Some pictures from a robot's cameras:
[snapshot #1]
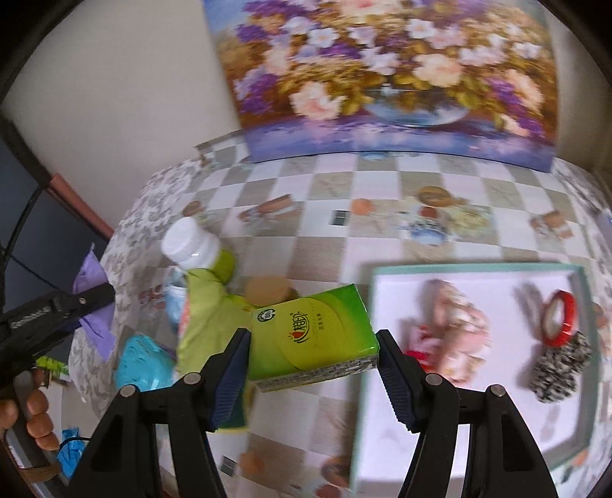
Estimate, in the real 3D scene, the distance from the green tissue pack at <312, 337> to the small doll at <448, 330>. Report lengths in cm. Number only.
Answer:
13.7
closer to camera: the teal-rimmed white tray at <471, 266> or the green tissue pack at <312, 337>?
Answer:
green tissue pack
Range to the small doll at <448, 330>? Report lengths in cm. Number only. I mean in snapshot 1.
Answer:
17.3
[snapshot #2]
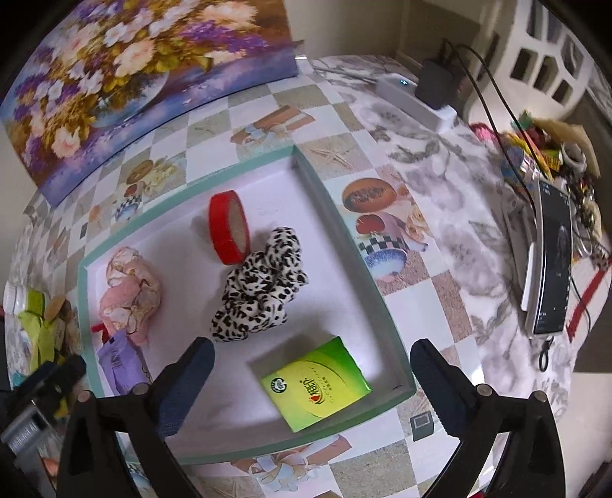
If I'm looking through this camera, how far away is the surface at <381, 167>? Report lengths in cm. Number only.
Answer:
21.8
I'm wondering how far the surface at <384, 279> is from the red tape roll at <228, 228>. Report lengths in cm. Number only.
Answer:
12.6
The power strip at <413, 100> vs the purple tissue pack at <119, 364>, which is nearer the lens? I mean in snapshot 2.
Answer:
purple tissue pack
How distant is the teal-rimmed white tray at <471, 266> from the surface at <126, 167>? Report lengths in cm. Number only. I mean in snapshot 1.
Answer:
103.7
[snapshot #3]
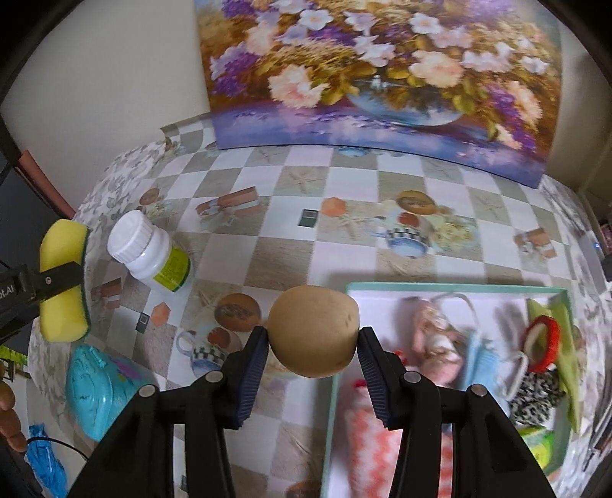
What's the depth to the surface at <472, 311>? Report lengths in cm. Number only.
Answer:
19.2
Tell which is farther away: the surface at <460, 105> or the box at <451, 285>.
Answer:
surface at <460, 105>
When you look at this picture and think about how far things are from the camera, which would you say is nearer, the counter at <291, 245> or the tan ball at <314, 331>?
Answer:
tan ball
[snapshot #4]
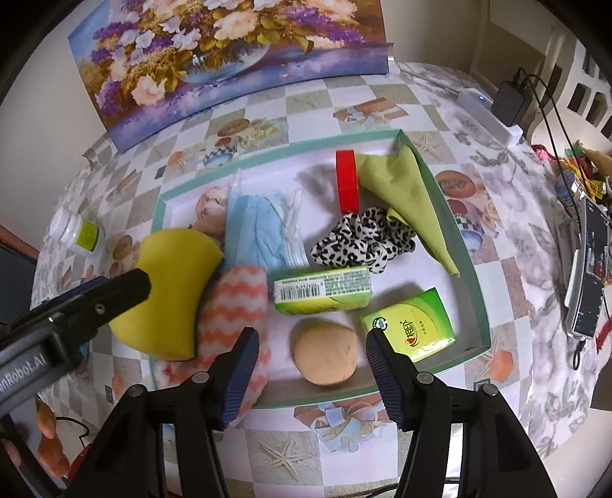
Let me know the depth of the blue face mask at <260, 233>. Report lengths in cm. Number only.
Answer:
18.4
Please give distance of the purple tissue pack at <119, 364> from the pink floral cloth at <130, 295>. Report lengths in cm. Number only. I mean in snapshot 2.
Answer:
6.3
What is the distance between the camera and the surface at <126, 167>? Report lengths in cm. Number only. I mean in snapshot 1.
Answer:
62.7
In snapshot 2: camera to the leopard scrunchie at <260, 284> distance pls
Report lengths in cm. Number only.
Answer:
15.9
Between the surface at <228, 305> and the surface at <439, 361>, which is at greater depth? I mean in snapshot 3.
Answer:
surface at <228, 305>
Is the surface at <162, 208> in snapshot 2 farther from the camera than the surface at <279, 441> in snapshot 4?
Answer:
Yep
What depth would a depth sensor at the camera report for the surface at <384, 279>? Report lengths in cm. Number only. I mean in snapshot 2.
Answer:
18.5
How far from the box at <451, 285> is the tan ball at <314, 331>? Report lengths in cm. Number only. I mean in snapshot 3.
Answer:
14.5
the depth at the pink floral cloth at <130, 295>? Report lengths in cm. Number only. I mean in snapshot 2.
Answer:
16.3
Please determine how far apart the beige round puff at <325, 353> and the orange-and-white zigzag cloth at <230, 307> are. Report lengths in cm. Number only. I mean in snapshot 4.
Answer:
7.7
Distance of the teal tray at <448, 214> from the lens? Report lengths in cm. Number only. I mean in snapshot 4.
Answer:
17.3
